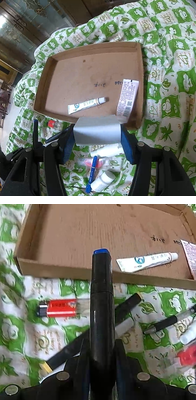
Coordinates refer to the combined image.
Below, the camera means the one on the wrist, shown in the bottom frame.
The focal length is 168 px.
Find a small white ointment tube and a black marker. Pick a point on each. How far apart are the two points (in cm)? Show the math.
Small white ointment tube: pixel (146, 261), depth ≈ 22.4 cm
Black marker: pixel (102, 319), depth ≈ 10.3 cm
Gap across the image ≈ 9.0 cm
Depth gap = 22.4 − 10.3 = 12.1 cm
Total distance = √(gap across the image² + depth gap²) = √(9.0² + 12.1²) = 15.1 cm
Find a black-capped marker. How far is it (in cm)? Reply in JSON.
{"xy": [125, 304], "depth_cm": 20.4}
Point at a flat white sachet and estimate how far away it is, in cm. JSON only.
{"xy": [192, 260], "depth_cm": 25.4}
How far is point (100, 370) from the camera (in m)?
0.093
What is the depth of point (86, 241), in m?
0.224
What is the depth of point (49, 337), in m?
0.174
